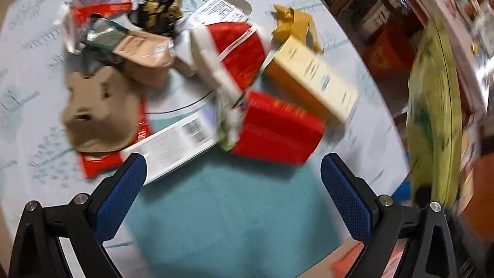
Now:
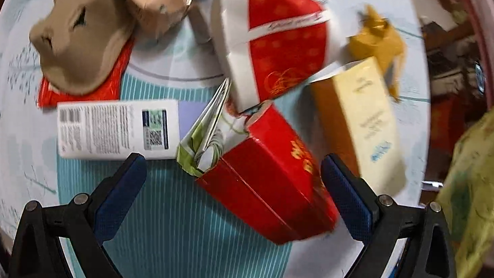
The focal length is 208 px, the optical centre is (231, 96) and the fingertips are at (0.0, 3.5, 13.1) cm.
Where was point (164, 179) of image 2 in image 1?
[210, 168]
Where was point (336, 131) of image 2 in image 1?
[293, 85]
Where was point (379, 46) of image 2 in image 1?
[293, 26]
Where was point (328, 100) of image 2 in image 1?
[279, 71]
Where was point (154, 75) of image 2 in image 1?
[169, 111]
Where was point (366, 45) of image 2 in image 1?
[285, 30]
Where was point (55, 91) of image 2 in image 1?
[95, 159]
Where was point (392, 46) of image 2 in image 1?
[303, 21]
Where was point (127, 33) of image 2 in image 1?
[138, 92]
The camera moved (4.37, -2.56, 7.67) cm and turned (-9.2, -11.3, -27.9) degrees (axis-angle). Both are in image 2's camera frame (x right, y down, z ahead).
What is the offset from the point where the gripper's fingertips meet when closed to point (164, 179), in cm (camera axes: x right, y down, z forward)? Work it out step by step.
Same point in image 1: (210, 168)
Lens distortion: significant, but it mostly cancels in the depth
With the camera's turn undone = (210, 168) rotated by (9.2, 11.3, 27.9) degrees = (228, 125)
Shift in x = 228 - 164 = 64 px
Pixels from centre = 228 - 231 = -3 px
Depth = (focal length × move right - pixels from centre × move ahead) / shift = (208 × 4.37 - (-3) × 7.67) / 64 = (908.96 - (-23.01)) / 64 = 931.97 / 64 = 14.6 cm
Right of the camera ≈ -5.2 cm
Down from the camera ≈ 6.4 cm
Offset = (right, down, depth) - fingertips = (-5.2, 6.4, 14.6) - (0.0, 3.5, 13.1) = (-5.2, 2.9, 1.5) cm
Is that point where the fingertips would close? no
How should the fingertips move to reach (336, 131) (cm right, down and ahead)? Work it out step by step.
Same point in image 1: (293, 85)
Lens distortion: significant, but it mostly cancels in the depth
With the camera's turn undone = (293, 85) rotated by (9.2, 11.3, 27.9) degrees = (346, 94)
Shift in y = 94 - 131 = -37 px
Pixels from centre = 94 - 96 = -2 px
Depth = (focal length × move down - pixels from centre × move ahead) / shift = (208 × (-2.56) - (-2) × 7.67) / (-37) = (-532.48 - (-15.34)) / (-37) = -517.14 / (-37) = 14.0 cm
Right of the camera ≈ 7.9 cm
Down from the camera ≈ 2.6 cm
Offset = (right, down, depth) - fingertips = (7.9, 2.6, 14.0) - (0.0, 3.5, 13.1) = (7.9, -0.9, 0.9) cm
Is that point where the fingertips would close? no
